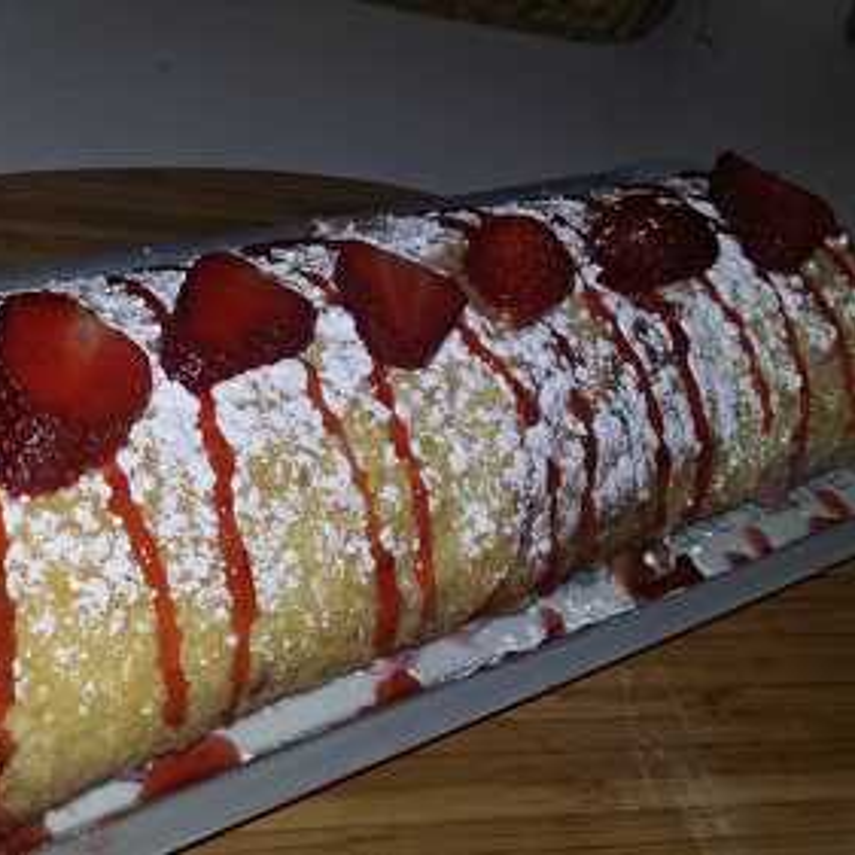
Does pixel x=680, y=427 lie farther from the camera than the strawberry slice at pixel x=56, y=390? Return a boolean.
true

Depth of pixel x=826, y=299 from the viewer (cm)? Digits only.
52.7

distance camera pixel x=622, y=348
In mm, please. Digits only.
483

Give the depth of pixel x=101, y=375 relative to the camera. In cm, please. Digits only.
39.9

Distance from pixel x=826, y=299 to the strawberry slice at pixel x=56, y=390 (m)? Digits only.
0.216

